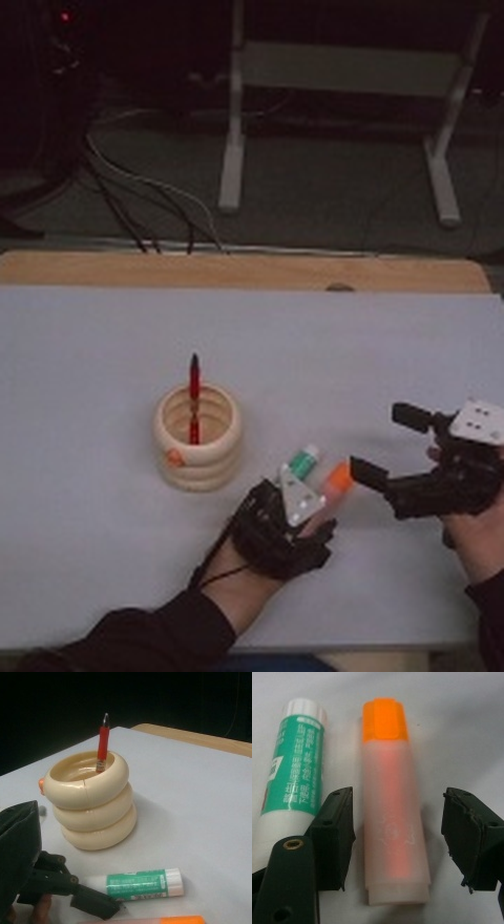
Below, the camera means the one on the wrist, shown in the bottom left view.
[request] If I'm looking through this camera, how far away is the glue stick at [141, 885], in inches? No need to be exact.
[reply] Roughly 8 inches
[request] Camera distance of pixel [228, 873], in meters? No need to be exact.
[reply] Roughly 0.23 meters
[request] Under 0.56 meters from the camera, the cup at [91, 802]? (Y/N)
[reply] Y
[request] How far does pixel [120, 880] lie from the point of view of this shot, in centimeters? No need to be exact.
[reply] Roughly 22 centimeters
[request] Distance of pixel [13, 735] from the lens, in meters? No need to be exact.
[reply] Roughly 0.93 meters
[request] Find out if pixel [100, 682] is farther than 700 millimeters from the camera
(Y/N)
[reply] Y
